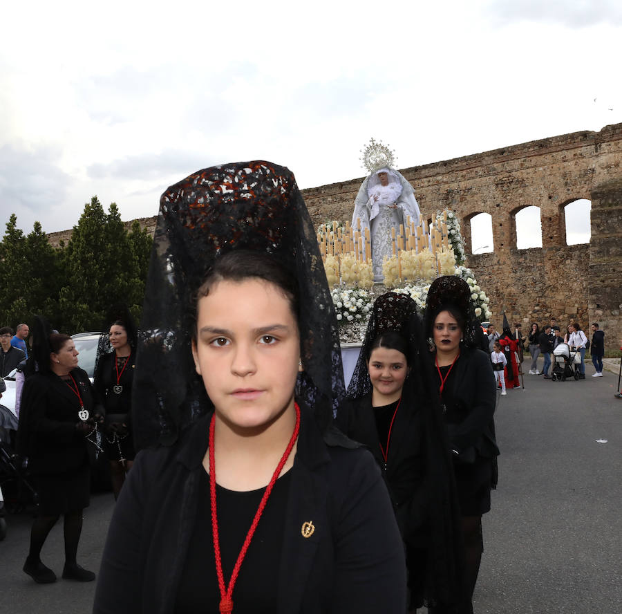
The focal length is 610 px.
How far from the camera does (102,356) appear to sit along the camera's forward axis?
562 cm

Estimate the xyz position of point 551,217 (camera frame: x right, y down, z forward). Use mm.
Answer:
(9753, -3624, 24781)

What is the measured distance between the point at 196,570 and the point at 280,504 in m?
0.23

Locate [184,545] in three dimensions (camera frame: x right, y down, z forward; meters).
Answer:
(-0.28, 0.53, 1.35)

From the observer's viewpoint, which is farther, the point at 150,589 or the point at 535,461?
the point at 535,461

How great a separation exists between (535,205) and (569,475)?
65.6 ft

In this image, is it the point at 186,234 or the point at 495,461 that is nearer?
the point at 186,234

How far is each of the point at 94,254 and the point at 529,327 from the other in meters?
17.2

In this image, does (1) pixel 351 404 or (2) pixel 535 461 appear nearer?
(1) pixel 351 404

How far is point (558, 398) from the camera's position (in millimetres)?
12977

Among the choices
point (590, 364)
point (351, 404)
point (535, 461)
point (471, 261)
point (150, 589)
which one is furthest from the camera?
point (471, 261)

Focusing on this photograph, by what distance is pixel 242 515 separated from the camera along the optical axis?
4.65 feet

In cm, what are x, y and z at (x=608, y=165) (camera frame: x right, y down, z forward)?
(1113, -529, 2289)

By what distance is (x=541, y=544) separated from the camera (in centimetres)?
490

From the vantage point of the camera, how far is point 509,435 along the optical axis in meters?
9.30

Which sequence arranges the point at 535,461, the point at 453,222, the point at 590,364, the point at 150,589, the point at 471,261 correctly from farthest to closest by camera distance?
the point at 471,261 > the point at 590,364 > the point at 453,222 > the point at 535,461 > the point at 150,589

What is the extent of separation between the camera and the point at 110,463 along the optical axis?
5.41 m

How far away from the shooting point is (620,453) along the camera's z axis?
7.75 metres

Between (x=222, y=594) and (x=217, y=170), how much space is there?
0.99 m

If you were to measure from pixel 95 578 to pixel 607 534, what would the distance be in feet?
13.4

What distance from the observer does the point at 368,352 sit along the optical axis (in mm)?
3402

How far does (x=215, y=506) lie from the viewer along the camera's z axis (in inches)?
56.1

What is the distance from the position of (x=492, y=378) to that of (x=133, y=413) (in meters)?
2.68
